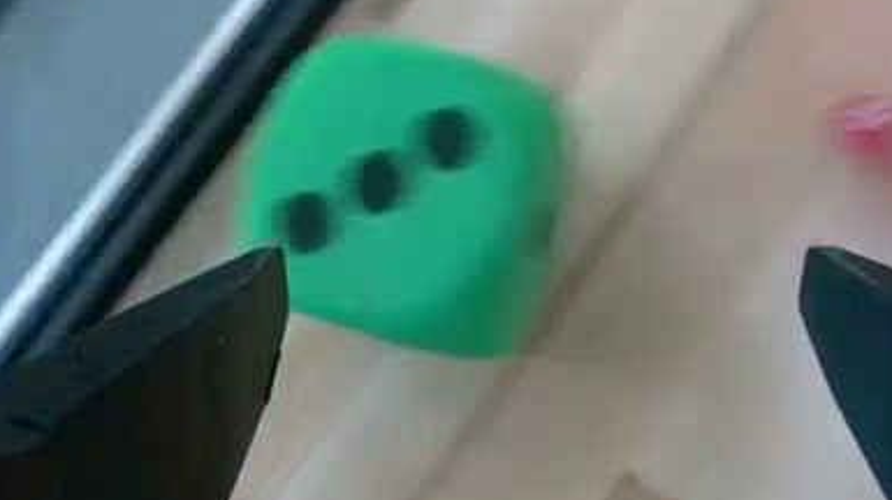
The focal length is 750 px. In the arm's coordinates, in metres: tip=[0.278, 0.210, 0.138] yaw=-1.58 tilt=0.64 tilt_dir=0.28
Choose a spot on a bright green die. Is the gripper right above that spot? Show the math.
Bright green die: pixel (406, 151)
Where the gripper would land: (607, 314)
Gap right in the picture ~ -0.045 m
Gap up in the picture ~ 0.039 m
Picture right, in the arm's axes = (cos(yaw), sin(yaw)) = (cos(-1.58), sin(-1.58)) = (-0.009, -1.000)
Picture up, in the arm's axes = (-sin(yaw), cos(yaw)) = (1.000, -0.009)
Move = gap right * picture right + gap up * picture up = -0.045 * (-0.009, -1.000) + 0.039 * (1.000, -0.009) = (0.039, 0.045) m
Goal = tip + move = (0.278, 0.210) + (0.039, 0.045) = (0.317, 0.255) m
Length of the move = sqrt(0.039**2 + 0.045**2) = 0.060 m
Lined up (within 0.02 m)? 0.060 >= 0.02, so no
